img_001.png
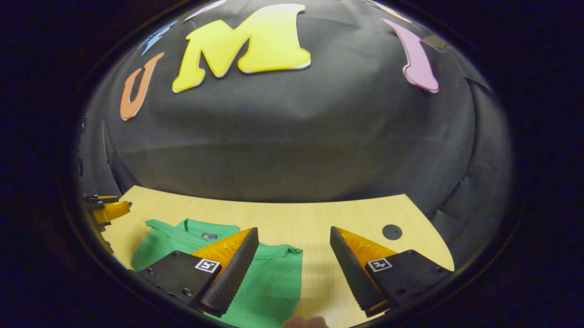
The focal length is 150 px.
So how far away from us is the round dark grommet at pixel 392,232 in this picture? 24.7 cm
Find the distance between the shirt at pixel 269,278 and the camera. 17.7 cm
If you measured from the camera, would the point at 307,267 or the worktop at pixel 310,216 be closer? the point at 307,267
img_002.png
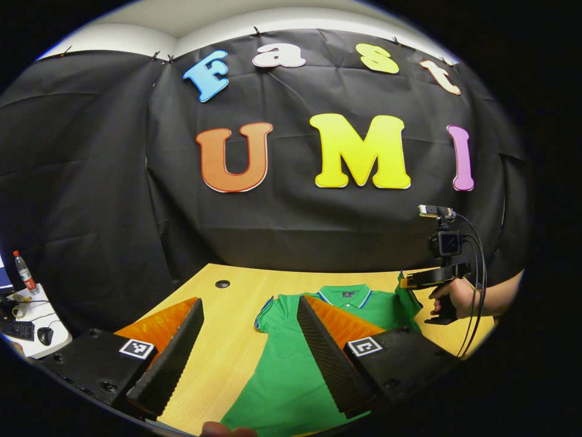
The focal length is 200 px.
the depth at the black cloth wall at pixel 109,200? 49.7 cm
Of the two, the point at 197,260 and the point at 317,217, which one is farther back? the point at 197,260
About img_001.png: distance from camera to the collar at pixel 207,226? 26.9 cm
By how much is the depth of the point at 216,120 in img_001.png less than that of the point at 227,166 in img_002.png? 40.8 cm
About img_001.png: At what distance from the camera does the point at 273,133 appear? 28.5 cm
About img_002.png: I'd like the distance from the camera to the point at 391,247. 65.3 cm
